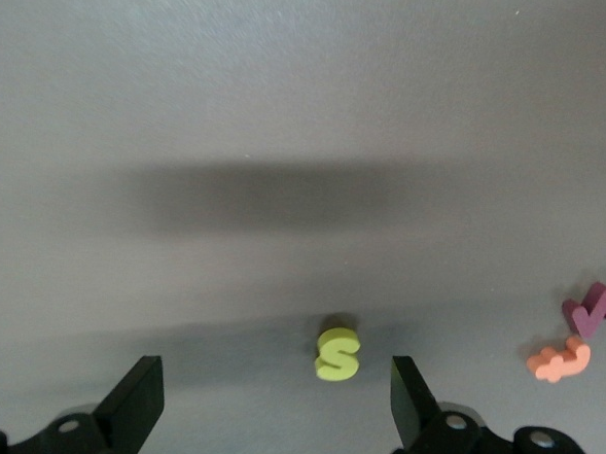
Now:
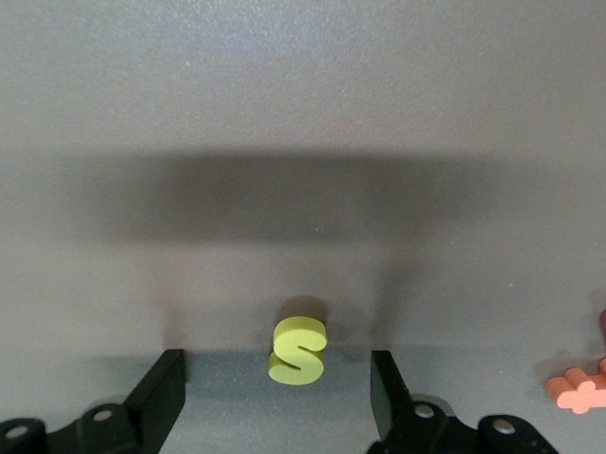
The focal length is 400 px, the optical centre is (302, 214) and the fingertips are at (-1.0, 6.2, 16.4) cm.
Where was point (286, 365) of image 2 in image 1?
[330, 366]
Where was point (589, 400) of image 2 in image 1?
[559, 371]
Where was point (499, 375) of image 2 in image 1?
[490, 358]
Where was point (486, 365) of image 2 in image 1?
[479, 351]
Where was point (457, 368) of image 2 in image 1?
[457, 355]
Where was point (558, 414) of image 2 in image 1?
[538, 384]
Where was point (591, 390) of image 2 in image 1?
[560, 363]
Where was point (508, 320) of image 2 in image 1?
[493, 315]
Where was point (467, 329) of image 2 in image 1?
[462, 325]
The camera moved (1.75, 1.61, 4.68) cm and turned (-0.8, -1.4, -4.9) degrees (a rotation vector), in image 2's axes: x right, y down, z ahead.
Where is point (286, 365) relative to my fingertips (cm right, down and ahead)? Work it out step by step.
Match in image 1: (330, 366)
Lens distortion: small
Without the rotation = (330, 366) rotated by (0.8, 1.4, 4.9) degrees = (327, 362)
Parallax in x = 327 - 286 = 41 px
Pixels from centre = 327 - 302 = 25 px
Depth = (focal length · move right - pixels from centre · move ahead) / parallax = (400 · 1.75 - 25 · 4.68) / 41 = (700 - 117) / 41 = 583 / 41 = 14.2 cm
Right of the camera = (x - centre x) · depth / focal length = (286 - 302) · 14.2 / 400 = -0.6 cm
Down from the camera = (y - centre y) · depth / focal length = (365 - 214) · 14.2 / 400 = 5.4 cm
Offset = (right, down, depth) - fingertips = (-0.6, 5.4, 14.2) - (-1.0, 6.2, 16.4) = (0.4, -0.8, -2.2) cm
Between the fingers? maybe
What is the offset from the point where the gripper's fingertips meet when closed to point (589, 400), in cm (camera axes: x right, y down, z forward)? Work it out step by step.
Match in image 1: (559, 371)
Lens distortion: small
Without the rotation = (559, 371) rotated by (0.8, 1.4, 4.9) degrees = (557, 389)
Parallax in x = 557 - 589 = -32 px
Pixels from centre = 557 - 302 = 255 px
Depth = (focal length · move right - pixels from centre · move ahead) / parallax = (400 · 1.75 - 255 · 4.68) / (-32) = (700 - 1193.4) / (-32) = -493.4 / (-32) = 15.4 cm
Right of the camera ≈ 11.2 cm
Down from the camera ≈ 7.2 cm
Offset = (right, down, depth) - fingertips = (11.2, 7.2, 15.4) - (-1.0, 6.2, 16.4) = (12.2, 1.0, -1.0) cm
Between the fingers? no
